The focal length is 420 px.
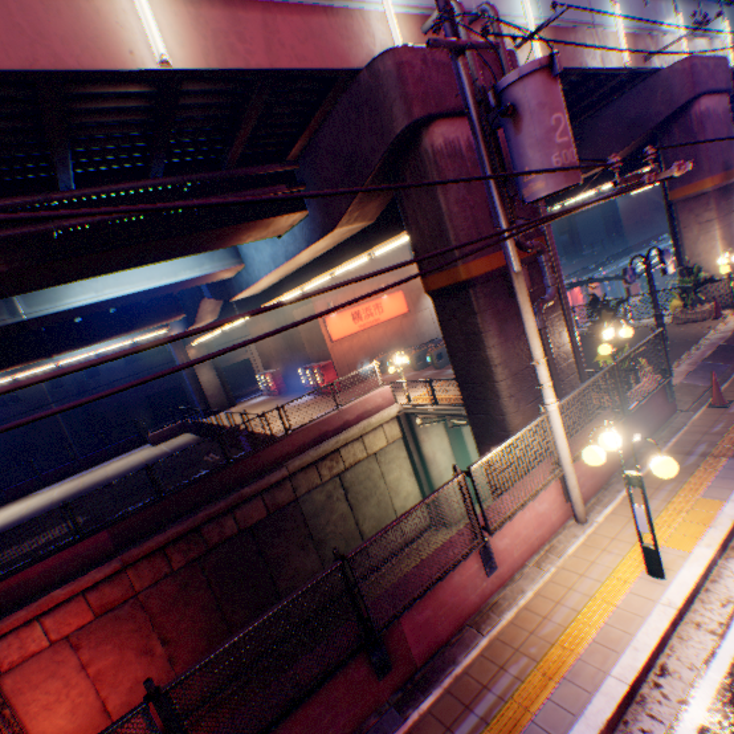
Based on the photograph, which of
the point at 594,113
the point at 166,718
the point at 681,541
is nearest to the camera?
the point at 166,718

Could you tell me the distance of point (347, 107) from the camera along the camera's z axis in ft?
30.3

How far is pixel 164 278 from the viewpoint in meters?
14.5

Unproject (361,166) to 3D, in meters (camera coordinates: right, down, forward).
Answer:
(-0.16, -4.37, 9.51)

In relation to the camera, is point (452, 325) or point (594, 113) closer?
point (452, 325)

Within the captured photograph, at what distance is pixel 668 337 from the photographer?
16.1 metres

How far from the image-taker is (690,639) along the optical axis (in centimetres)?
534

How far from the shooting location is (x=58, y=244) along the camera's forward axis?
8412mm

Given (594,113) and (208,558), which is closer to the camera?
(208,558)

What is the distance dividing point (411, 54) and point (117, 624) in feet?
55.4

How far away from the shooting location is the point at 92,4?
6047 millimetres

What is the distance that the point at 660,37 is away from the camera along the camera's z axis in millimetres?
16479

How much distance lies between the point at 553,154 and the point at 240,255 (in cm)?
1265

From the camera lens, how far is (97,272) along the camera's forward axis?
10080mm

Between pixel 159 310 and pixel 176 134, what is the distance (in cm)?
1784

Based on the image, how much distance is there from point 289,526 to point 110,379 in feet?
111

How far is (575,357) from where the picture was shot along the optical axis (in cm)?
1062

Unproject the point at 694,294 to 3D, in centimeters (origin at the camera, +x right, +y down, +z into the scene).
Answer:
(1259, -273, 1712)

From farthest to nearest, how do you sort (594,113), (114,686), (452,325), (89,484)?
1. (89,484)
2. (594,113)
3. (114,686)
4. (452,325)

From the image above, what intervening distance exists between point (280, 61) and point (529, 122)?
4.63m

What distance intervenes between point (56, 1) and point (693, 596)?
38.9 ft

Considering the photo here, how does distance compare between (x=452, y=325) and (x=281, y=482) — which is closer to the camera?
(x=452, y=325)

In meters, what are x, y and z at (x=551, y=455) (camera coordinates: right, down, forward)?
(3.34, 1.62, 7.81)
